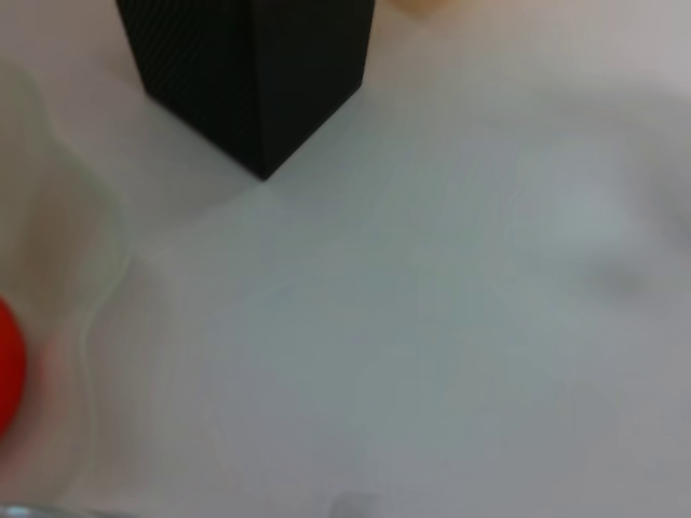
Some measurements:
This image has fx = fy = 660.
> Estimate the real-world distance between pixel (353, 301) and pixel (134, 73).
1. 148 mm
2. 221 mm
1
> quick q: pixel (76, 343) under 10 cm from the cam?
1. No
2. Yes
1
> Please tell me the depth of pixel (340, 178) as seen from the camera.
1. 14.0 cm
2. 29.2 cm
2
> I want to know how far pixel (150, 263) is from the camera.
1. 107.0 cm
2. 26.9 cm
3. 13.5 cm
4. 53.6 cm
2
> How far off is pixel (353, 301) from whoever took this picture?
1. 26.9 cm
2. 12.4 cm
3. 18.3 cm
1
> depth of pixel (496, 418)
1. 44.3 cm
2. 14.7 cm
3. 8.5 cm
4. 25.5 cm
4
